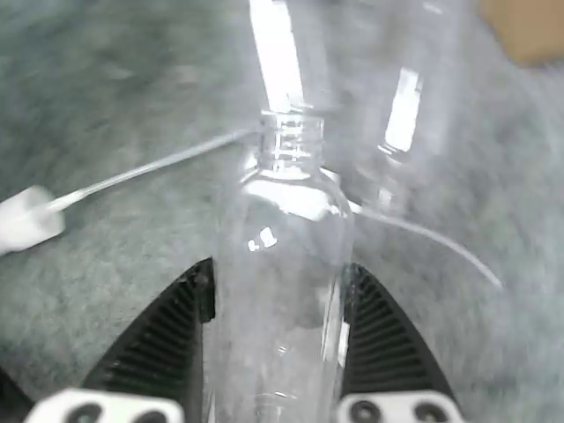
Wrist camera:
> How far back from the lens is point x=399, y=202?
20.2 centimetres.
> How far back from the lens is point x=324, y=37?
18.6 centimetres.
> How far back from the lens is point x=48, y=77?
17.3 centimetres.
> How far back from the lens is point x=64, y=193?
18.1 centimetres.
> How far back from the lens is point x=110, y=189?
18.4 centimetres.
